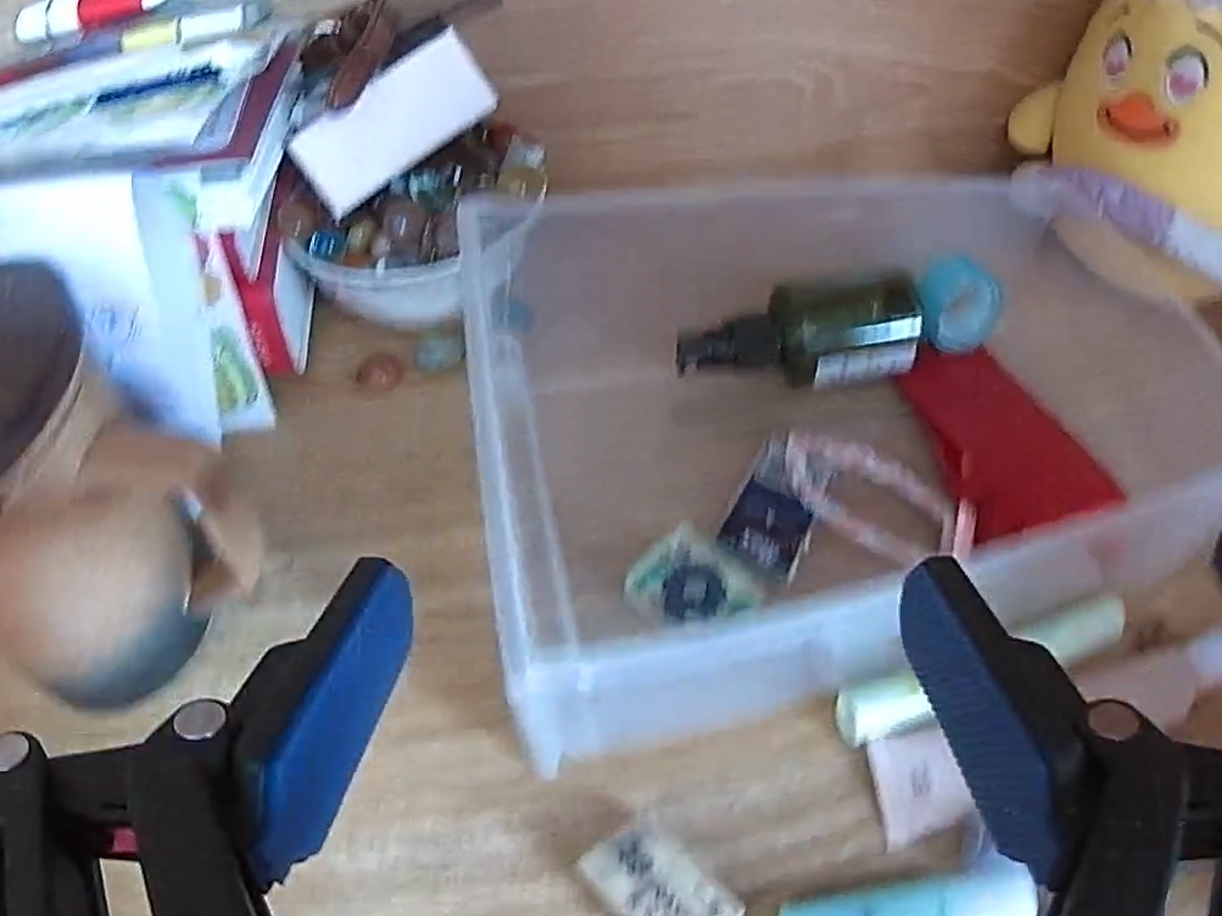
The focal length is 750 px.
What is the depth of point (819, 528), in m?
0.246
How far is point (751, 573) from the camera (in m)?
0.230
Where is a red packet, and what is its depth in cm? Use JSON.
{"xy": [1006, 454], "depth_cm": 25.2}
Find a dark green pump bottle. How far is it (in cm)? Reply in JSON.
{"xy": [837, 328], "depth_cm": 26.9}
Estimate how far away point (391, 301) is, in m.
0.265
